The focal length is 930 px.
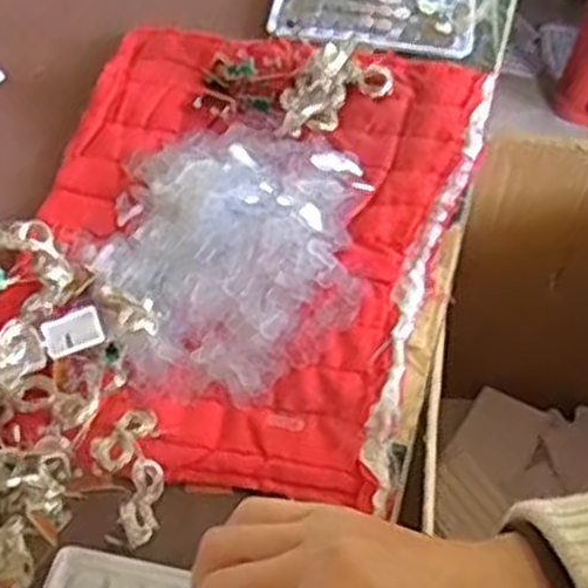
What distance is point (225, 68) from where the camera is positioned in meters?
0.564

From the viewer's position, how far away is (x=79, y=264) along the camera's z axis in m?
0.484

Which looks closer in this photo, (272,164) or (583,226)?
(272,164)

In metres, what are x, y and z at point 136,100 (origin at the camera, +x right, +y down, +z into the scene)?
(-0.093, -0.114, 0.556)

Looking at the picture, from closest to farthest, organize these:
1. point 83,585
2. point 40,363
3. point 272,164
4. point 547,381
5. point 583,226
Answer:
point 83,585 < point 40,363 < point 272,164 < point 583,226 < point 547,381

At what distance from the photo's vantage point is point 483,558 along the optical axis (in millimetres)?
334

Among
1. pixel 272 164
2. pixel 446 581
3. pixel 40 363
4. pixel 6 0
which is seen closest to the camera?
pixel 446 581

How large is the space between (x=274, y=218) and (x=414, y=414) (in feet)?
0.424

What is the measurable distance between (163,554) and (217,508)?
0.106ft

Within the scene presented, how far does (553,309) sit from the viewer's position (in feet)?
3.553

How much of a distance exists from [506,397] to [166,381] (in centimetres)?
80.4

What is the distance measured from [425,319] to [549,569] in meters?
0.181

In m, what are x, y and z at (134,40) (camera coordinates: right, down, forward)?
(-0.101, -0.159, 0.594)

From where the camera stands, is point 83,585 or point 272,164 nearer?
point 83,585

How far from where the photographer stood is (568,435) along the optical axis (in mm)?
1145

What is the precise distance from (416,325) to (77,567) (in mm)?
208

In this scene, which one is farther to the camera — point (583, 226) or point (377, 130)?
point (583, 226)

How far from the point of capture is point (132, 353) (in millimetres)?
454

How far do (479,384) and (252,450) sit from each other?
31.45 inches

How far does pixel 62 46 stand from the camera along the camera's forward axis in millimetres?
606

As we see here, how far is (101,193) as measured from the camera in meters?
0.524

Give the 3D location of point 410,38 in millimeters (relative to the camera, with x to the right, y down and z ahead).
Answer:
(74, -162, 606)

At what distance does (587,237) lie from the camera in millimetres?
983
